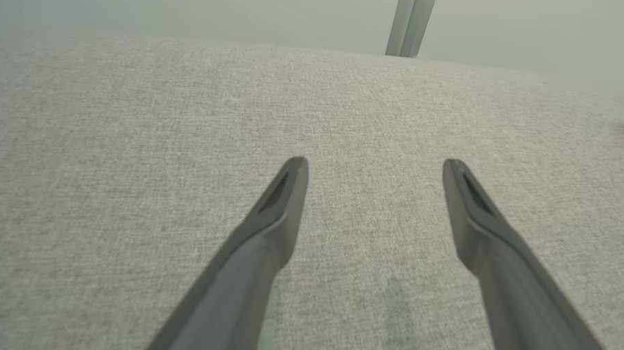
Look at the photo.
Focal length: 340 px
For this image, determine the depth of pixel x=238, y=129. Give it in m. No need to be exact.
0.20 m.
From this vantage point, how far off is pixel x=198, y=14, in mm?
556 mm.
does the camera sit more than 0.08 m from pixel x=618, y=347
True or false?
True.
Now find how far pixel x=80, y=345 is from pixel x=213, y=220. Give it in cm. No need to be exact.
6 cm.
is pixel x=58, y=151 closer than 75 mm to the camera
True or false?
False.
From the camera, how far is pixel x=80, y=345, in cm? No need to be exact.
12 cm.
